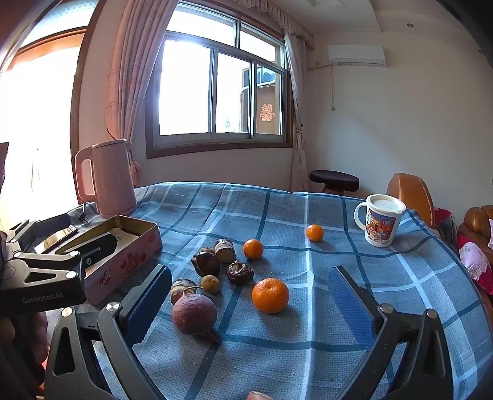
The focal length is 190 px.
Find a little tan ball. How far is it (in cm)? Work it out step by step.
Position in the image: (210, 283)
Endpoints: (201, 280), (220, 288)
Size in the image = √((220 - 201)² + (288 - 280)²) = 21 px
Actual size ≈ 2.8 cm
Distance = focal length · actual size / size in the image = 190 · 2.8 / 21 = 25.3 cm
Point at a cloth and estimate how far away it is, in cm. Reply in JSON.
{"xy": [308, 354], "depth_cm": 14.7}
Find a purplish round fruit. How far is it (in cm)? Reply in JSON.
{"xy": [194, 313], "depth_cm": 16.3}
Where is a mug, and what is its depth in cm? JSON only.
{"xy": [380, 222], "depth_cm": 32.1}
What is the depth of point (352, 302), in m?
0.076
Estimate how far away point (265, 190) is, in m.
0.513
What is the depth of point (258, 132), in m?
2.014
